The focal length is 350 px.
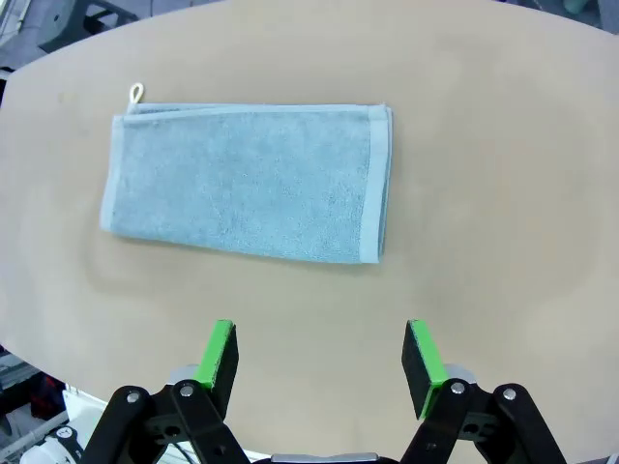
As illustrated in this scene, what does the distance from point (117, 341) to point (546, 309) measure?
0.559m

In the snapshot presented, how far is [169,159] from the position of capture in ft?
1.315

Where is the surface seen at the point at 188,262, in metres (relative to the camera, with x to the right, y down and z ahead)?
(-0.149, 0.027, 0.405)

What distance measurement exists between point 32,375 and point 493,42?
235.7cm

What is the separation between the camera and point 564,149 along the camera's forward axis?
309mm

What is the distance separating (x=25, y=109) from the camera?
47.0 cm

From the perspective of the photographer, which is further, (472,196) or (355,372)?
(355,372)

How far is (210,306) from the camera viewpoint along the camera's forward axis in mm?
403

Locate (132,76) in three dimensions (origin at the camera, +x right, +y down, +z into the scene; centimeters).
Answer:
(-25.2, -22.9, 41.1)

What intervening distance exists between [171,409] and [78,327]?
499 mm

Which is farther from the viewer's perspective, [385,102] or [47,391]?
[47,391]

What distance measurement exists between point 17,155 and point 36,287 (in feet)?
0.830

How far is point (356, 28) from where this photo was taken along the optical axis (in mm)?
348

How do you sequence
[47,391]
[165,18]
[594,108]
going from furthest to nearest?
[47,391] > [165,18] > [594,108]

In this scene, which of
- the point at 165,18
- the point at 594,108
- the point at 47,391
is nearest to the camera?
the point at 594,108

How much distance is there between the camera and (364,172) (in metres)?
0.354

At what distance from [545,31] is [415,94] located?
203 mm

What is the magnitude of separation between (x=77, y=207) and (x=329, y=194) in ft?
1.230

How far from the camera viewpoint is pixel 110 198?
0.423 metres

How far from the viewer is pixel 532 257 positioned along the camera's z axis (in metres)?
0.326

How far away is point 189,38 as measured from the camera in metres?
0.390

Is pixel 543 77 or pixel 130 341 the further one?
pixel 130 341

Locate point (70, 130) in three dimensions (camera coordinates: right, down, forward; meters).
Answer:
(-0.380, -0.173, 0.440)
